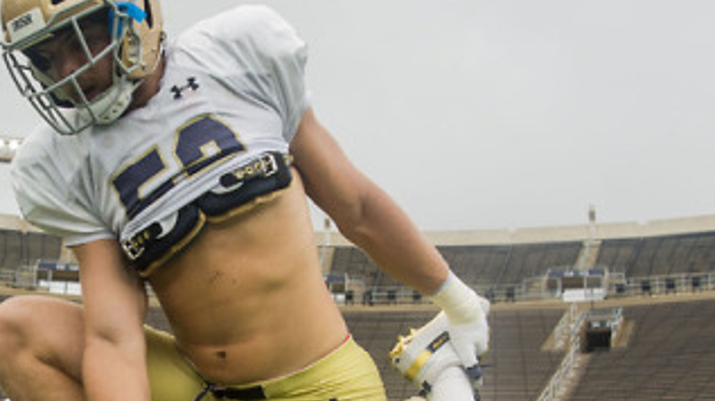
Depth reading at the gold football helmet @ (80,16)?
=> 2.20 m
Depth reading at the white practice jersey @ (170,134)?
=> 2.32 m
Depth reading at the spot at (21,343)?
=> 2.56 m
